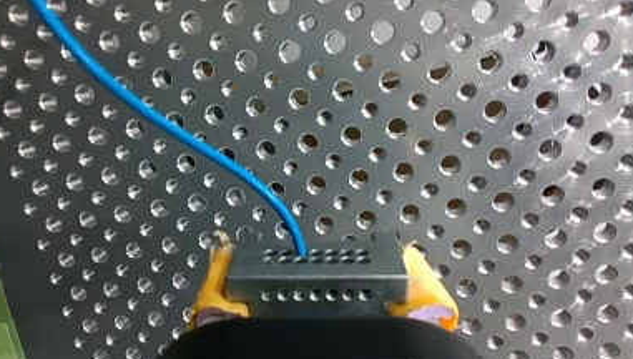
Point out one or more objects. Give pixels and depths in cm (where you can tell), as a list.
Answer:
- thin blue cable (160, 125)
- grey connector block (319, 263): 11.6 cm

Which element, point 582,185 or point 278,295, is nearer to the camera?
point 278,295

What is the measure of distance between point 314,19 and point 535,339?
7.10 inches

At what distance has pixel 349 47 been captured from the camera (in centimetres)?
21.3

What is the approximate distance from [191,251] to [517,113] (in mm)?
164

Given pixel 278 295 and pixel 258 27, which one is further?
pixel 258 27

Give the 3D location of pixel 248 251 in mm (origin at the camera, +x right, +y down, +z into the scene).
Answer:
(-16, 17, 120)

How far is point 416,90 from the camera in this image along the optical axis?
214 mm

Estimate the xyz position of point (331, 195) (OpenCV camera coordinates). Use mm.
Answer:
(7, 7, 232)

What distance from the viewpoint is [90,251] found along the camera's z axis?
0.26 meters

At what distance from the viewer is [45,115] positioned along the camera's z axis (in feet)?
0.79

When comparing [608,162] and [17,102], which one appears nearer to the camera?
[608,162]

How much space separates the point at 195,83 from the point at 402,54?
0.303ft

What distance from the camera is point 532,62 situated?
20.5 centimetres

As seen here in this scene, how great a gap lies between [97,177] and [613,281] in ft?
0.81

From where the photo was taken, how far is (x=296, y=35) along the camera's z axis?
21.5 centimetres

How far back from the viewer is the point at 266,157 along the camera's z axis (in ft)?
0.76

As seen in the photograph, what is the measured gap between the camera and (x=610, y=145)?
21.0 centimetres
